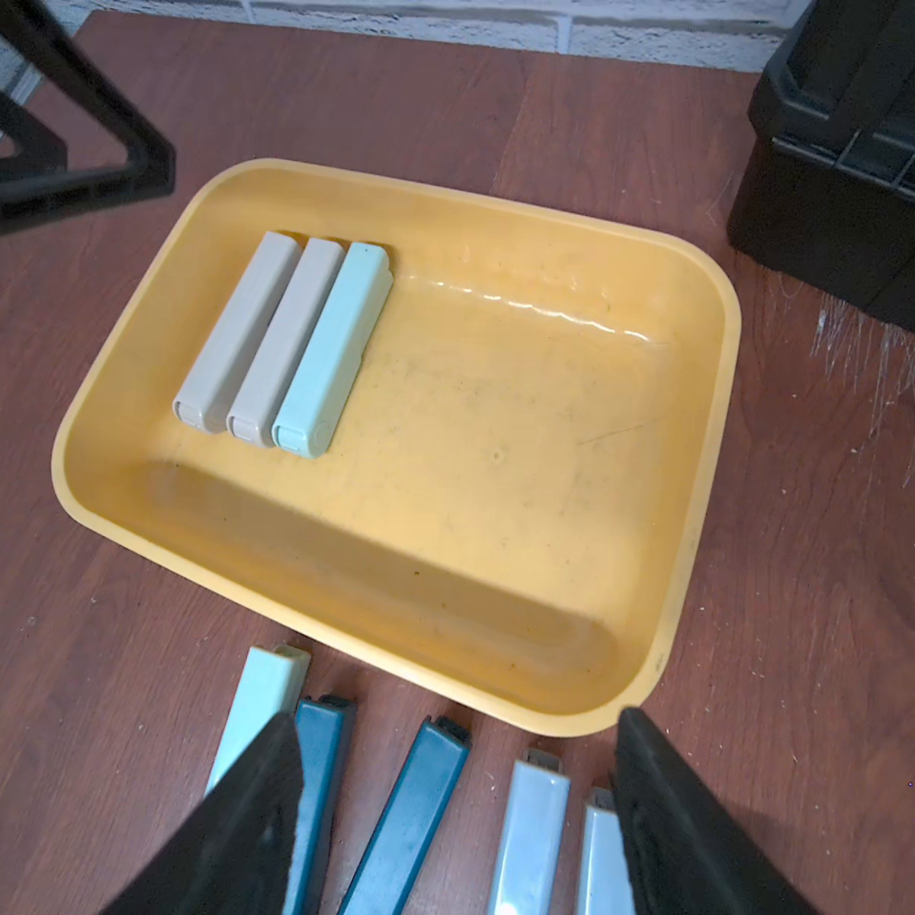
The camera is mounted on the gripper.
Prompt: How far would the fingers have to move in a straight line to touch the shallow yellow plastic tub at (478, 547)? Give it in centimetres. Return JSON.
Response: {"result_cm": 22}

